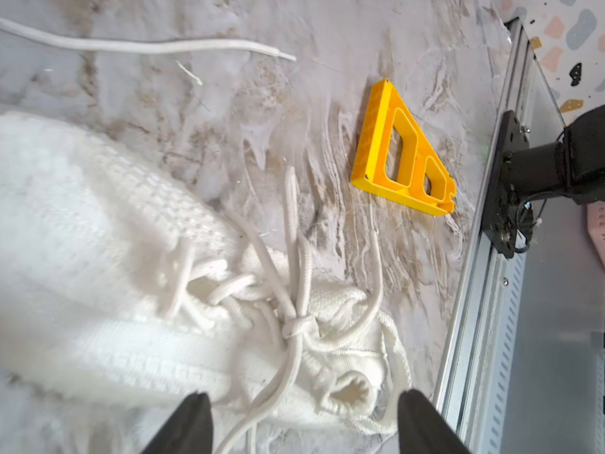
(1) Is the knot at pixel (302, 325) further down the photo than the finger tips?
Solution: No
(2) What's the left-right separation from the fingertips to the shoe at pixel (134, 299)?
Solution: Left 2.6 inches
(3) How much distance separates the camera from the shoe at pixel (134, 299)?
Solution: 5.4 inches
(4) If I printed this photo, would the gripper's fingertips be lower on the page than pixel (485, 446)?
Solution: No
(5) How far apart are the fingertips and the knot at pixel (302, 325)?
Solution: 1.9 inches
